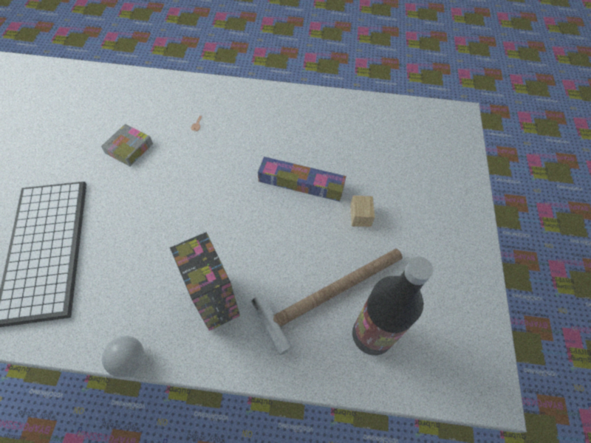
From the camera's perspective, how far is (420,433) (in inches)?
52.03

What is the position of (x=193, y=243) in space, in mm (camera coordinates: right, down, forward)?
(-160, 34, 649)

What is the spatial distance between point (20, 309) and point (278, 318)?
46.6cm

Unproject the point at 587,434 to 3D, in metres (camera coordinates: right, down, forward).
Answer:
(0.946, 0.690, 1.335)

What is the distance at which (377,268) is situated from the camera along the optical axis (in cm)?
79.6

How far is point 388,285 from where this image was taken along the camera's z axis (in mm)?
566

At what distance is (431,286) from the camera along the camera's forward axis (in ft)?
2.644

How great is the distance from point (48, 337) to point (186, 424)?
0.734 metres

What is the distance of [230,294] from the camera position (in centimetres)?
65.7

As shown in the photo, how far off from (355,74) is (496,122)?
742 millimetres

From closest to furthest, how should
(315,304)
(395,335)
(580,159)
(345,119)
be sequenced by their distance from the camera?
1. (395,335)
2. (315,304)
3. (345,119)
4. (580,159)

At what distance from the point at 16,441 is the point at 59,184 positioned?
0.930 m

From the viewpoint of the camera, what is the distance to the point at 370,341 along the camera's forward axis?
67.4cm

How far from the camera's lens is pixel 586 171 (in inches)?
74.00

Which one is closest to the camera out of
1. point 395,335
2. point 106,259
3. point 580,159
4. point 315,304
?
point 395,335

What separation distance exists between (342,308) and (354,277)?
0.064 meters

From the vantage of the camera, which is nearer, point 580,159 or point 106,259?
point 106,259

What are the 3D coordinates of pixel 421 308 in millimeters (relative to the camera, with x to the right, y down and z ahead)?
(176, 121, 577)

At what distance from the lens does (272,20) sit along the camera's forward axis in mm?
2368

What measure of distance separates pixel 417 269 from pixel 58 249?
2.233 feet

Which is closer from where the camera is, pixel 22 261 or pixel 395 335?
pixel 395 335

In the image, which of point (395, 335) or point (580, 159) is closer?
point (395, 335)

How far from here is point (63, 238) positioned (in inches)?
32.21
